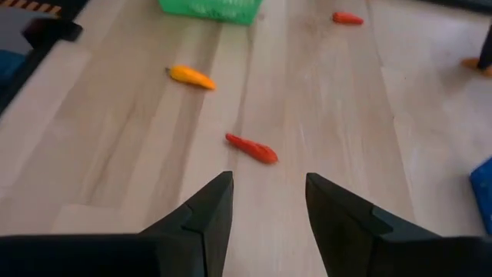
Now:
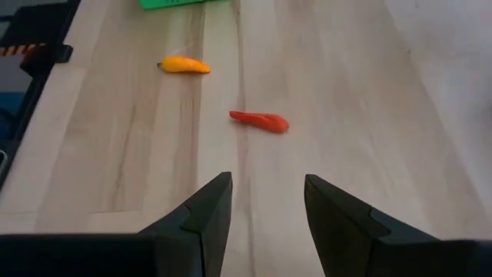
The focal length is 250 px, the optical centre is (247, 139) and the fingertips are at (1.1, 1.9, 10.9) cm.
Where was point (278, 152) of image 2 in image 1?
[263, 182]
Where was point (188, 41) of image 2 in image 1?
[200, 55]
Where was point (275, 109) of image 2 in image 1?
[267, 141]
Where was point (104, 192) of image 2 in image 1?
[85, 183]
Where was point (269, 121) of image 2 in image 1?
[260, 151]
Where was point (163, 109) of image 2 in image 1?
[162, 114]
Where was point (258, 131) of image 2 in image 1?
[248, 158]
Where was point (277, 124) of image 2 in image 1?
[267, 155]
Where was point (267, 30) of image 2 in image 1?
[275, 65]
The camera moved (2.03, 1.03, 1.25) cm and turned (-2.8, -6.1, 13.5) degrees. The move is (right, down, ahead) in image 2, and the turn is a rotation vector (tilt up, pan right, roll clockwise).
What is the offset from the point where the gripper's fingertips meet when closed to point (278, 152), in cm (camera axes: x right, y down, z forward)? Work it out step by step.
In image 1: (263, 182)
Lens distortion: small
With the camera's turn undone = (263, 182) rotated by (2.8, 6.1, -13.5) degrees = (298, 162)
Parallax in x = 298 - 278 = 20 px
Pixels from centre = 298 - 247 = 51 px
Depth = (focal length · move right - pixels from centre · move ahead) / parallax = (250 · 2.03 - 51 · 1.25) / 20 = (507.5 - 63.75) / 20 = 443.75 / 20 = 22.2 cm
Right of the camera = (x - centre x) · depth / focal length = (278 - 247) · 22.2 / 250 = 2.8 cm
Down from the camera = (y - centre y) · depth / focal length = (152 - 139) · 22.2 / 250 = 1.2 cm
From the fingertips = (right, down, depth) - fingertips = (2.8, 1.2, 22.2) - (1.1, 1.9, 10.9) = (1.7, -0.7, 11.3) cm
Between the fingers? no
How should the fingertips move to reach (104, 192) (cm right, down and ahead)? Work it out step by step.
In image 1: (85, 183)
Lens distortion: small
With the camera's turn undone = (85, 183) rotated by (2.8, 6.1, -13.5) degrees = (134, 200)
Parallax in x = 134 - 104 = 30 px
Pixels from centre = 134 - 247 = -113 px
Depth = (focal length · move right - pixels from centre · move ahead) / parallax = (250 · 2.03 - (-113) · 1.25) / 30 = (507.5 - (-141.25)) / 30 = 648.75 / 30 = 21.6 cm
Right of the camera ≈ -12.5 cm
Down from the camera ≈ 4.7 cm
From the fingertips = (right, down, depth) - fingertips = (-12.5, 4.7, 21.6) - (1.1, 1.9, 10.9) = (-13.6, 2.8, 10.7) cm
Between the fingers? no
